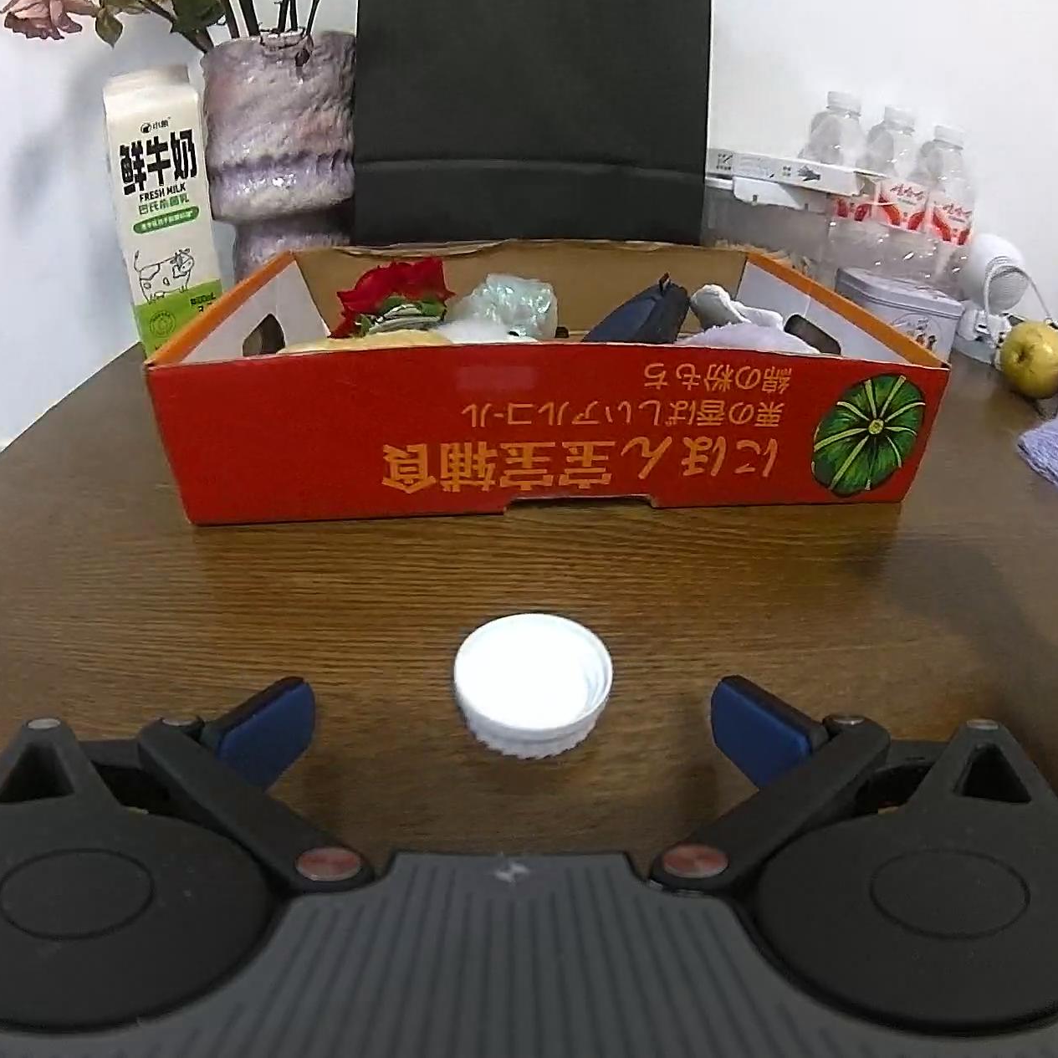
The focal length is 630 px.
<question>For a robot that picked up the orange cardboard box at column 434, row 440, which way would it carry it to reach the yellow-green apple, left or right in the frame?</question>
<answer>Right.</answer>
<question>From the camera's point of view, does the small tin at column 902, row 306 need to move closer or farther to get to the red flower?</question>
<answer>Closer.</answer>
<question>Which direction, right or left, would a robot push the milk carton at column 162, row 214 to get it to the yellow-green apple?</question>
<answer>Right.</answer>
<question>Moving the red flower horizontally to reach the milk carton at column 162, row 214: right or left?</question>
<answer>Left.</answer>
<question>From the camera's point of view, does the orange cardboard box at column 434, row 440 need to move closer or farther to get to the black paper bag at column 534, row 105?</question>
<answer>Farther.</answer>
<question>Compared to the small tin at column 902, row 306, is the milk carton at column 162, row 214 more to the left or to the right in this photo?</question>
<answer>Left.</answer>
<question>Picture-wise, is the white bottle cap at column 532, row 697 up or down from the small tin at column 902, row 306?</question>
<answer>Down.</answer>
